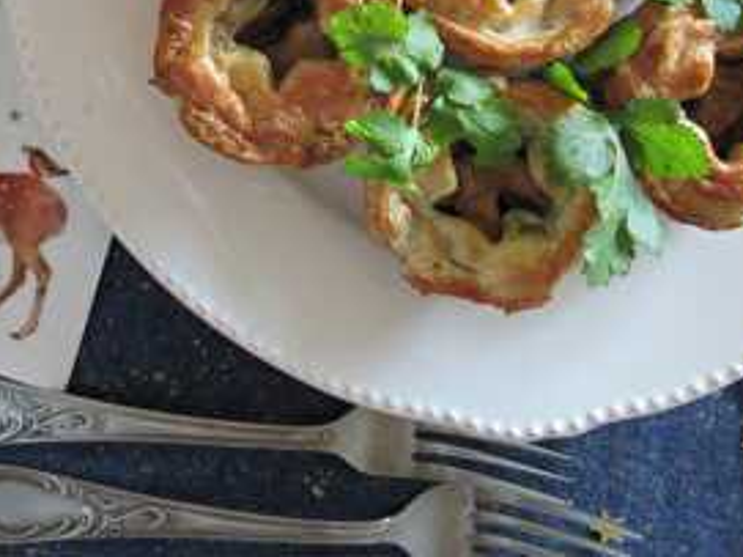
The object referred to as the green herb garnish located at (437,89) is roughly 5.7 cm long.
The direct distance between the fork handle located at (53,418) and the green herb garnish located at (437,89) works out to 15.7 cm.
As far as I can tell, the green herb garnish located at (437,89) is 58.8 cm from the camera.
